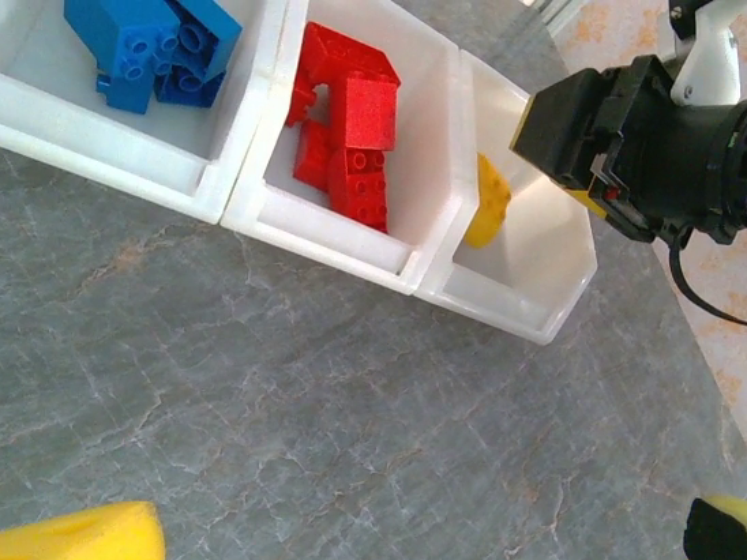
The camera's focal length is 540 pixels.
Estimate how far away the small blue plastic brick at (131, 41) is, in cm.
24.7
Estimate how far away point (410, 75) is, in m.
0.38
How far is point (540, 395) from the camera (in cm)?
40.8
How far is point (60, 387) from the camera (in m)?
0.23
